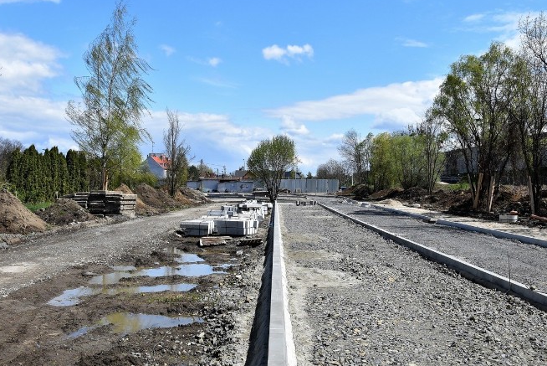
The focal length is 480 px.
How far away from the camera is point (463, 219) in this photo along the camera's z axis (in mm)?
22011

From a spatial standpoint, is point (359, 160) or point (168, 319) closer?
point (168, 319)

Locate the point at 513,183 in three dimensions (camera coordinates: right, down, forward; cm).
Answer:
(1672, 6, 3335)

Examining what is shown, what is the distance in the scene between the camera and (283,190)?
58.9 m

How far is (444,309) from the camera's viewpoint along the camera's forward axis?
6225mm

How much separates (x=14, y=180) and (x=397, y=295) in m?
25.4

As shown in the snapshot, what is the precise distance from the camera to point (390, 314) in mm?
5970

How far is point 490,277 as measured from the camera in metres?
8.07

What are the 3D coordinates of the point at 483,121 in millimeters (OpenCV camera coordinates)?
(11219, -3249, 25669)

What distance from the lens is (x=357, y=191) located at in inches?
2349

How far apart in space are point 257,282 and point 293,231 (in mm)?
8139

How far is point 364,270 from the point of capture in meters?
9.14

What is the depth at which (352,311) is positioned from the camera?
20.1 feet

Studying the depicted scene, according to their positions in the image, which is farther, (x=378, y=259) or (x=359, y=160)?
(x=359, y=160)

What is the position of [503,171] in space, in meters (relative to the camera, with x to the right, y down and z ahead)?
(13.33, -0.67, 27.77)

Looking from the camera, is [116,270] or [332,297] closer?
[332,297]

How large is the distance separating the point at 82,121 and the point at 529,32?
73.5ft

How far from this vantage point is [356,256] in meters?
10.9

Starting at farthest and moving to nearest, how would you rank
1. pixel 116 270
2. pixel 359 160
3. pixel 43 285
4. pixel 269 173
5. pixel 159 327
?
pixel 359 160
pixel 269 173
pixel 116 270
pixel 43 285
pixel 159 327

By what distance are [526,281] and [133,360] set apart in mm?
6423

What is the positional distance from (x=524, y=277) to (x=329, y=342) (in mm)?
5112

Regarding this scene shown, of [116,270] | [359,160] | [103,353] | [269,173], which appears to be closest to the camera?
[103,353]

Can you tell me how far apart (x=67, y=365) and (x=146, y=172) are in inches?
1284
